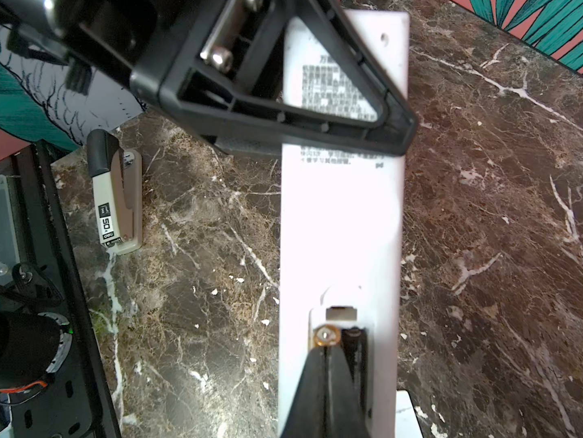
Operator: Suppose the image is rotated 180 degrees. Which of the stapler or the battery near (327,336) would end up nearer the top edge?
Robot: the battery
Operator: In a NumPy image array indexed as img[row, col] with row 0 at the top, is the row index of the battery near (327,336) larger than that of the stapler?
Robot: yes
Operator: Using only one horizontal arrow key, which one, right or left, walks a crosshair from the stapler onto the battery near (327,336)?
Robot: right
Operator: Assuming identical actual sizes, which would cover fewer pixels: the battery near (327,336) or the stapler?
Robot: the stapler
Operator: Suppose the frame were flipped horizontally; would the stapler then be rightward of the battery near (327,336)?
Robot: yes
